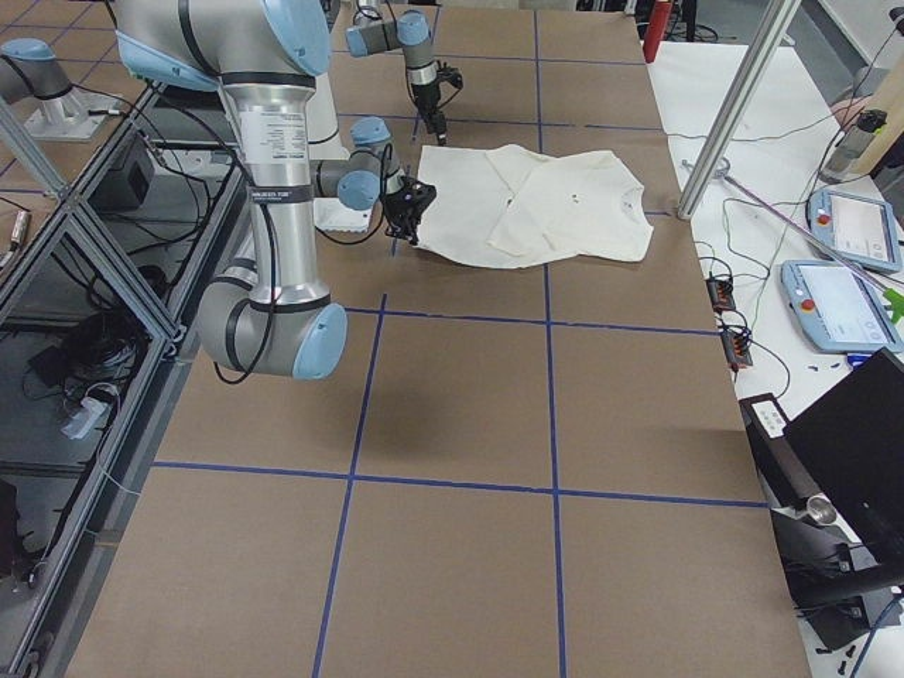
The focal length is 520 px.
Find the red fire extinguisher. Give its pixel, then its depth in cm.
(653, 41), 206.1 cm
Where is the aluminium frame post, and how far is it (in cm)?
(774, 26), 102.5 cm
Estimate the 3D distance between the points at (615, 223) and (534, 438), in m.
0.687
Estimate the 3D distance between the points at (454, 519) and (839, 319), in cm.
113.2
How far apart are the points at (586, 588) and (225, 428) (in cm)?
76.6
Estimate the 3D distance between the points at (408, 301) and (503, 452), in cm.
43.9
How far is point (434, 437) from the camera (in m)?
1.066
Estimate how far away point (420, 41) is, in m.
1.303
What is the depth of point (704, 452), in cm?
105.5
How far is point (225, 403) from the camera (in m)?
1.117
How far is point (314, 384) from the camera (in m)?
1.141
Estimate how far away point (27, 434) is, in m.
1.858
